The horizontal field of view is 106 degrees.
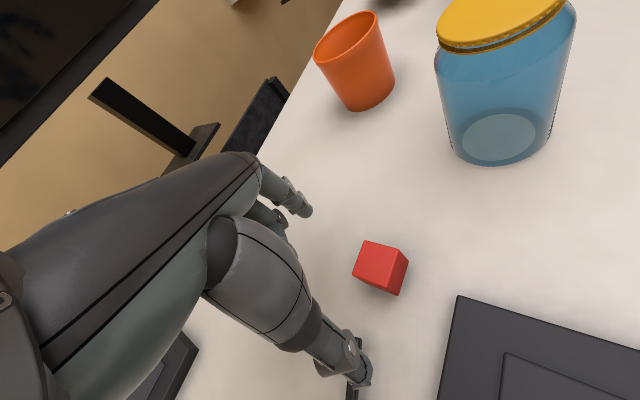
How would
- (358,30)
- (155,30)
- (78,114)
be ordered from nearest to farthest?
(358,30) < (78,114) < (155,30)

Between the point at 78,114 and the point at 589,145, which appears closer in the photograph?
the point at 589,145

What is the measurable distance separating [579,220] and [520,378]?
0.378ft

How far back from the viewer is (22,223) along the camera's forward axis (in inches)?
38.20

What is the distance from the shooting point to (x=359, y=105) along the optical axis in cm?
34.4

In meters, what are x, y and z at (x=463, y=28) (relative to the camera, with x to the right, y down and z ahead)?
(0.088, -0.105, 0.147)

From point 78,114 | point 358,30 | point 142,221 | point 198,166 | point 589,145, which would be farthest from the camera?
point 78,114

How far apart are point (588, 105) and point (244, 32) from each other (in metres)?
1.90

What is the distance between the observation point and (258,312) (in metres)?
0.09

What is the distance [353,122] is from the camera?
353mm

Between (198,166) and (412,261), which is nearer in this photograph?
(198,166)

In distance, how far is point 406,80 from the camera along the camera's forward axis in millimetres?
336

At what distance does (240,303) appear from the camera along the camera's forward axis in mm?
86

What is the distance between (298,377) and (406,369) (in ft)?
0.32

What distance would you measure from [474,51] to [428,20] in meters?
0.31

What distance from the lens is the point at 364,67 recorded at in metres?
0.30

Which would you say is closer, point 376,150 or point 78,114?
point 376,150

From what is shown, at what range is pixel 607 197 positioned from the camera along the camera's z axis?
0.17 meters

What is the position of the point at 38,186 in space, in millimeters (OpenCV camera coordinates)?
(-1158, -56, 993)

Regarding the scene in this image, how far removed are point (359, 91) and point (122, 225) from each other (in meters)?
0.32

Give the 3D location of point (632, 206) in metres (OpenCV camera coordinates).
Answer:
(0.206, 0.004, 0.159)

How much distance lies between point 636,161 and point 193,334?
1.512ft

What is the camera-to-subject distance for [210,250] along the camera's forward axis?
0.08 metres
